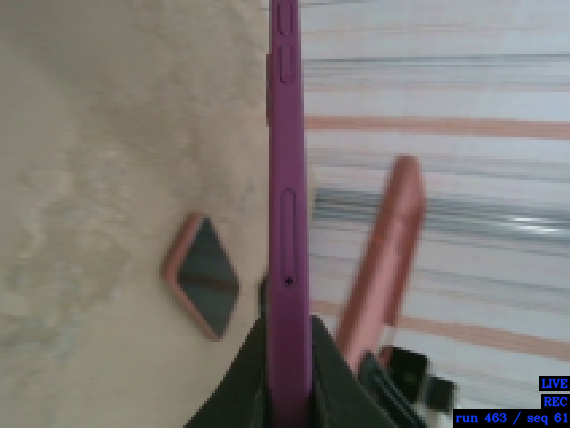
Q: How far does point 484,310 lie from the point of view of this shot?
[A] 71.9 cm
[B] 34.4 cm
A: [A]
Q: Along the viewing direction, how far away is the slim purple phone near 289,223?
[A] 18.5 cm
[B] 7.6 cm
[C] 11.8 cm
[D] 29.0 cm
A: [B]
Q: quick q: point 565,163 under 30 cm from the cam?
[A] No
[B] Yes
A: [A]
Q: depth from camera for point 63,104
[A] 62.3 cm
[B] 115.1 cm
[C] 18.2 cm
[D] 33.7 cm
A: [C]
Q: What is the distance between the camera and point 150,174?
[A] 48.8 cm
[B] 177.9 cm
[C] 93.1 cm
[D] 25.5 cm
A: [D]
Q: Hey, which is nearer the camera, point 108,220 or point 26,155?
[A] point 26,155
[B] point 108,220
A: [A]
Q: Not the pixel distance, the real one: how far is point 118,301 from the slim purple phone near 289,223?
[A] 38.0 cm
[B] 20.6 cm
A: [B]
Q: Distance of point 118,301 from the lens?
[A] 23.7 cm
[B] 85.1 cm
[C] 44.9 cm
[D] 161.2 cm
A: [A]
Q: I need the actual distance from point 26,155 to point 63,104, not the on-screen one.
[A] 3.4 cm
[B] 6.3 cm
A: [A]
